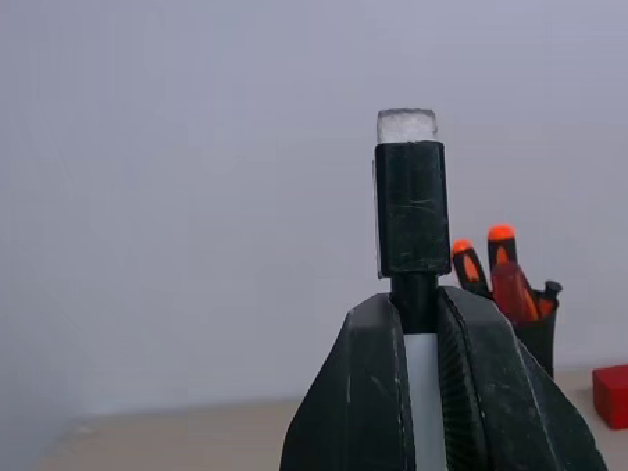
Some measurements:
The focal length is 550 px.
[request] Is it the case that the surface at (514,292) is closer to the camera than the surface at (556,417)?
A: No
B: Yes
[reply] A
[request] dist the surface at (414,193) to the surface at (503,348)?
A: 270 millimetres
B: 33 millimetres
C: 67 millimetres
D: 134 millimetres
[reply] B
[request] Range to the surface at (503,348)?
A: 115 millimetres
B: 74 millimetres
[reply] B
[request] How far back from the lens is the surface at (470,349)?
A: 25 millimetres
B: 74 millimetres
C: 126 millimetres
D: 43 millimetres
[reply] B
